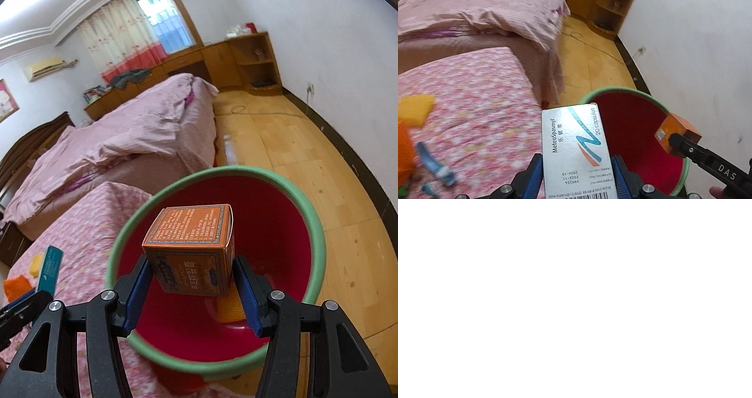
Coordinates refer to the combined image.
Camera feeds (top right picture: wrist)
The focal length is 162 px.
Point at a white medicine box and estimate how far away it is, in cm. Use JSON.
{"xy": [576, 158], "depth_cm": 11.1}
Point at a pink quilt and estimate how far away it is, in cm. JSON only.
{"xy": [476, 14], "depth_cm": 51.7}
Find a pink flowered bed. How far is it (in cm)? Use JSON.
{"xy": [476, 105], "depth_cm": 21.9}
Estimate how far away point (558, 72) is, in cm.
74.9
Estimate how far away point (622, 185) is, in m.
0.088
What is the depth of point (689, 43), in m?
0.868
